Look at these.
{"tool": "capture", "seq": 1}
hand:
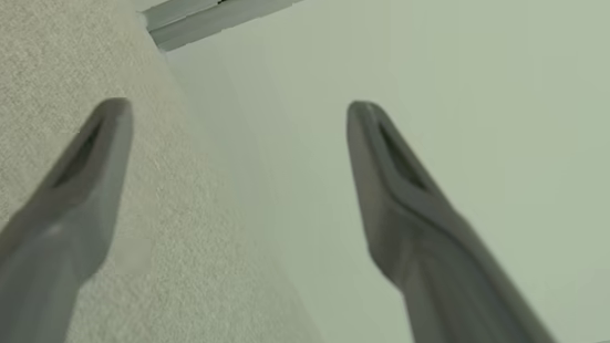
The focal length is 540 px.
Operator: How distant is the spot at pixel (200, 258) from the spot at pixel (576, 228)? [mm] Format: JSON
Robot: {"result_mm": 838}
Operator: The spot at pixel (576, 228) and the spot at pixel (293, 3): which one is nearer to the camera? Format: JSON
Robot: {"result": "spot at pixel (293, 3)"}
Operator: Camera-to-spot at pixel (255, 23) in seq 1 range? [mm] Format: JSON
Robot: {"result_mm": 742}
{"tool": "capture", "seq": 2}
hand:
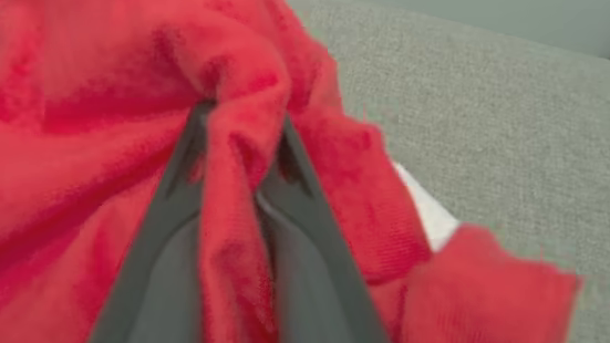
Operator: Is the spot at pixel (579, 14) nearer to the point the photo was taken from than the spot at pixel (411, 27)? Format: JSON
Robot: {"result": false}
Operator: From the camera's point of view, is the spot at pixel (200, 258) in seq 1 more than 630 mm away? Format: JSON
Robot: {"result": false}
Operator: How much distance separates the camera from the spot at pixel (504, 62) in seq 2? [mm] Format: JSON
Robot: {"result_mm": 286}
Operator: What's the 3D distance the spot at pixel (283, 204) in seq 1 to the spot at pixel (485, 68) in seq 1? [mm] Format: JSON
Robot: {"result_mm": 393}
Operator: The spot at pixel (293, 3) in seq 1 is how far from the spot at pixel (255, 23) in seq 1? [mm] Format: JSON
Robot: {"result_mm": 61}
